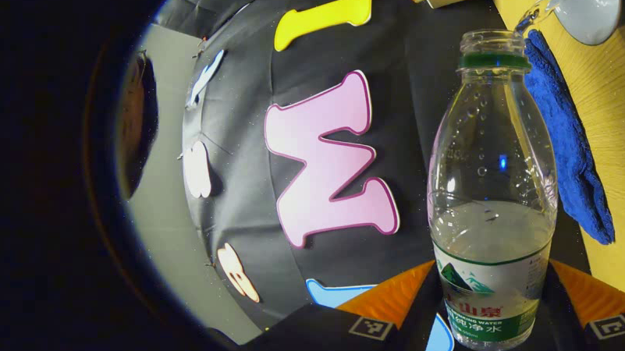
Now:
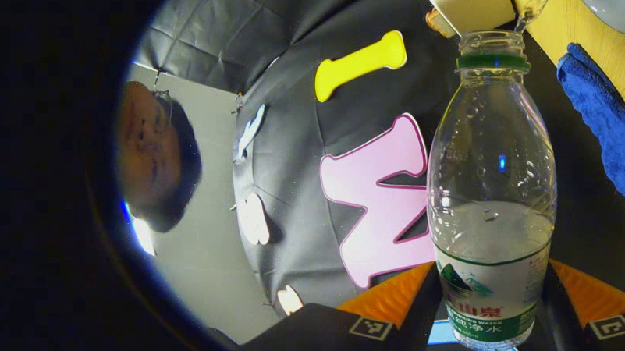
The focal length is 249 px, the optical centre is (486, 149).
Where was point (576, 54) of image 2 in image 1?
[534, 41]
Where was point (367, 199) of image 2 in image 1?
[308, 153]
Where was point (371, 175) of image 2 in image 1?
[315, 129]
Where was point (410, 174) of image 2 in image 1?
[353, 131]
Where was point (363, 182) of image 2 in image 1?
[306, 136]
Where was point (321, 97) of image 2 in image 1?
[278, 47]
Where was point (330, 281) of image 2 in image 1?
[266, 239]
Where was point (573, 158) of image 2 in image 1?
hidden
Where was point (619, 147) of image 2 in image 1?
[558, 135]
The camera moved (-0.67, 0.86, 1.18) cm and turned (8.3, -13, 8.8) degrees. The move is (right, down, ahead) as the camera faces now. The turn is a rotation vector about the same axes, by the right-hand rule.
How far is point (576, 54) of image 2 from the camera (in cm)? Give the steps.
Match in image 1: (534, 41)
Lens distortion: too large to triangulate
Depth by eye ≈ 29.2 cm
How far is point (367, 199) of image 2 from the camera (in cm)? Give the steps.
Match in image 1: (308, 153)
Lens distortion: too large to triangulate
Depth by eye ≈ 45.2 cm
